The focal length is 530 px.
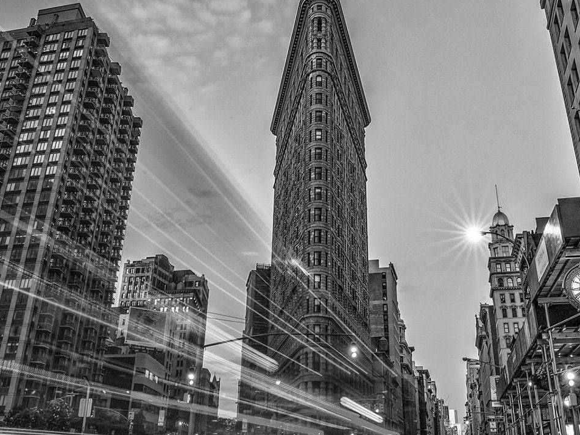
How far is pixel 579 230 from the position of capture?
18415 millimetres

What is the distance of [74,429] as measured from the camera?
37.9 meters

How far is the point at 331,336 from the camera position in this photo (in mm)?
79772

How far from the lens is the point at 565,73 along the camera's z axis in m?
41.7

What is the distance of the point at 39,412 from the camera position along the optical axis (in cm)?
3026

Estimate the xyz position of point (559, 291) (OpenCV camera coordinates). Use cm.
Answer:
(1195, 323, 2383)

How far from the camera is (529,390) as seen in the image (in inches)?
1496

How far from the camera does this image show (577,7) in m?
37.3

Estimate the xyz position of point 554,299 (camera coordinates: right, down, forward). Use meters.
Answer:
(12.20, 3.74, 24.85)

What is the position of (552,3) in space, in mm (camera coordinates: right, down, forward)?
(21409, -17445, 42775)

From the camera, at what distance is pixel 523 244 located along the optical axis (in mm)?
75798

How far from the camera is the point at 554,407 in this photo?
26.9 m

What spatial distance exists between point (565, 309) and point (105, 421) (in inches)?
2650
